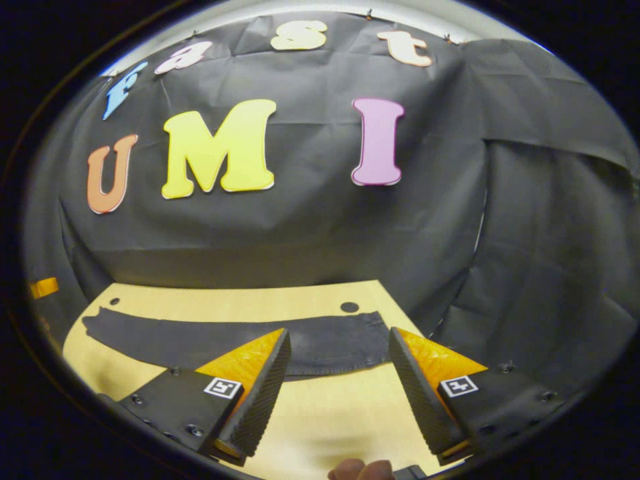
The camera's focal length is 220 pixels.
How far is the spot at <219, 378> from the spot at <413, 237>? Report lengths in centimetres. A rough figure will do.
68 centimetres.

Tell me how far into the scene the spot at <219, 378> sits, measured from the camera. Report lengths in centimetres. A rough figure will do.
7 centimetres.

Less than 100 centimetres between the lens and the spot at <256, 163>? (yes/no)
Yes.

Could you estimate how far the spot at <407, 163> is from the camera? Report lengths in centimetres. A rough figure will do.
56 centimetres.

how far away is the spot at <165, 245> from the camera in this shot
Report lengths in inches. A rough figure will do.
21 inches.

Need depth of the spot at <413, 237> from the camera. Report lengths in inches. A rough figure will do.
26 inches.

